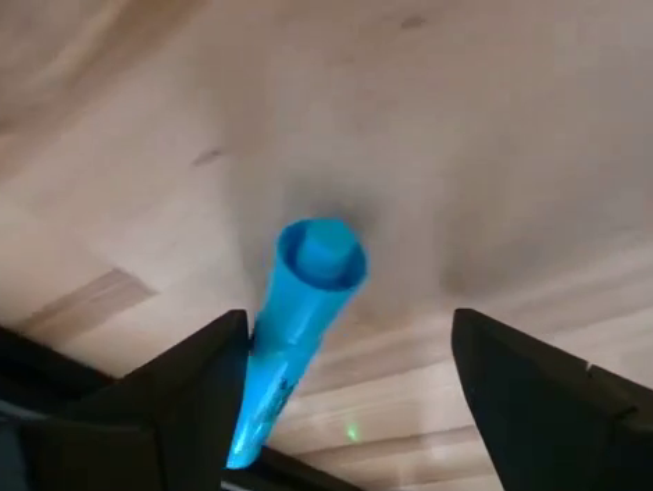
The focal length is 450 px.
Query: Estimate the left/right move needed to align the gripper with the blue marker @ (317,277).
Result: Left by 0.009 meters.
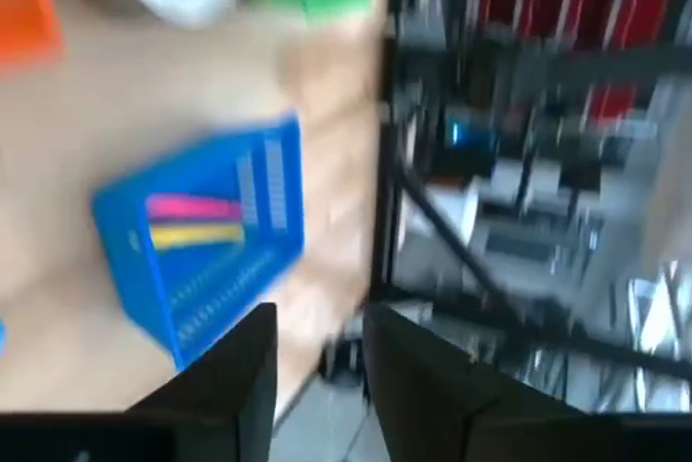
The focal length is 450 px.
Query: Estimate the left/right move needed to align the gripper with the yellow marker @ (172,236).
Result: Left by 0.082 meters.
